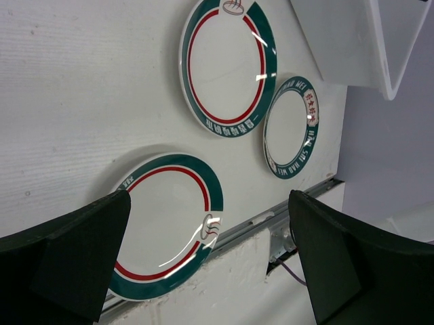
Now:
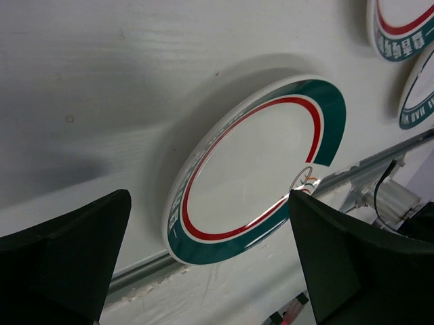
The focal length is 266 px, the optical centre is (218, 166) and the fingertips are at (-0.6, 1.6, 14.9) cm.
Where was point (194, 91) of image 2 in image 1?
[101, 172]
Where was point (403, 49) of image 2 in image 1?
[239, 129]
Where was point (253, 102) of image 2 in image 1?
[136, 170]
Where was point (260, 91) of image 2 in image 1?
[140, 163]
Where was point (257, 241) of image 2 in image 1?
[178, 283]
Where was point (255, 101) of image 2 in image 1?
[138, 169]
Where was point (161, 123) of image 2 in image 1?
[83, 195]
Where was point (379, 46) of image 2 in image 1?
[216, 130]
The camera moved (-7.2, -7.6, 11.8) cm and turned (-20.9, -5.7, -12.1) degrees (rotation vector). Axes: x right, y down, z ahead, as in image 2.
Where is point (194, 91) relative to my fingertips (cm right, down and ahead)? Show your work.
In image 1: (101, 172)
Lens distortion: small
With the camera's turn undone = (101, 172) rotated by (20.9, 5.7, 12.1) degrees = (136, 50)
Shift in x = 136 − 194 = -58 px
Pixels from centre = 136 − 218 = -82 px
Depth = (focal length × move right − pixels from centre × move ahead) ÷ shift = (266 × (-7.2) − (-82) × 11.8) ÷ (-58) = (-1915.2 − (-967.6)) ÷ (-58) = -947.6 ÷ (-58) = 16.3 cm
Right of the camera = (x − centre x) × depth ÷ focal length = (194 − 218) × 16.3 ÷ 266 = -1.5 cm
Down from the camera = (y − centre y) × depth ÷ focal length = (91 − 166) × 16.3 ÷ 266 = -4.6 cm
Offset = (right, down, depth) − fingertips = (-1.5, -4.6, 16.3) − (-0.6, 1.6, 14.9) = (-0.9, -6.2, 1.4) cm
Between the fingers? no
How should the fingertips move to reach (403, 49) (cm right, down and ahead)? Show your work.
In image 1: (239, 129)
Lens distortion: small
With the camera's turn undone = (239, 129) rotated by (20.9, 5.7, 12.1) degrees = (290, 28)
Shift in x = 290 − 403 = -113 px
Pixels from centre = 290 − 218 = 72 px
Depth = (focal length × move right − pixels from centre × move ahead) ÷ shift = (266 × (-7.2) − 72 × 11.8) ÷ (-113) = (-1915.2 − 849.6) ÷ (-113) = -2764.8 ÷ (-113) = 24.5 cm
Right of the camera ≈ 17.3 cm
Down from the camera ≈ -11.0 cm
Offset = (right, down, depth) − fingertips = (17.3, -11.0, 24.5) − (-0.6, 1.6, 14.9) = (17.9, -12.6, 9.6) cm
Between the fingers? no
